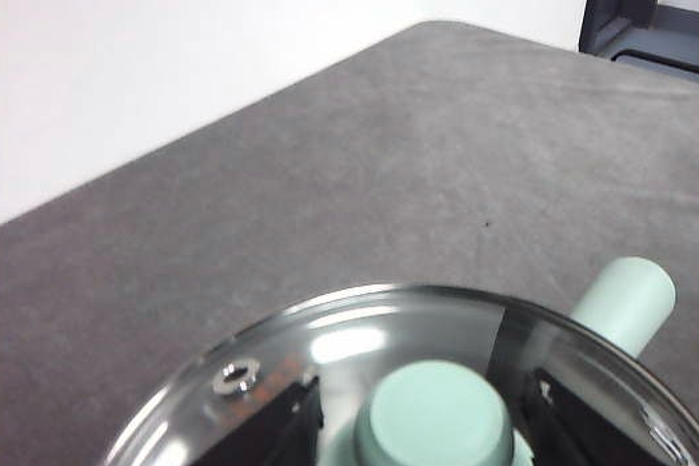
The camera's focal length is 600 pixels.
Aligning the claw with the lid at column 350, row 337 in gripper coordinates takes 2.4 cm to the left and 2.4 cm down.
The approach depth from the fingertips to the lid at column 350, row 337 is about 6.4 cm.
